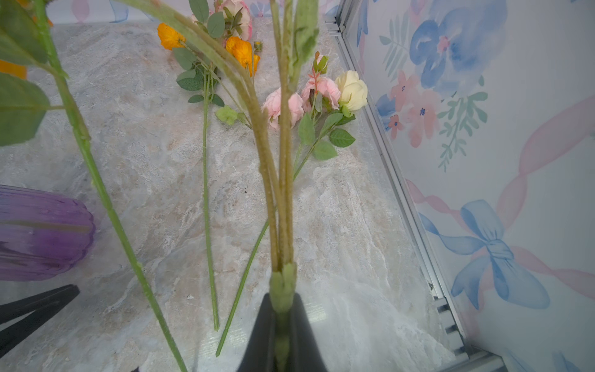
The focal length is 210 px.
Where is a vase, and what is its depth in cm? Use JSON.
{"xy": [46, 222], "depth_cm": 25.3}
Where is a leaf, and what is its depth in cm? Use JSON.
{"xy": [339, 137], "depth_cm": 40.7}
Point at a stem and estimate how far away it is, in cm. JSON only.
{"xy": [207, 75], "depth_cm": 39.9}
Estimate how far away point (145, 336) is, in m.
0.281
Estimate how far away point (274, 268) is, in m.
0.096
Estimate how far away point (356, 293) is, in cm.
32.9
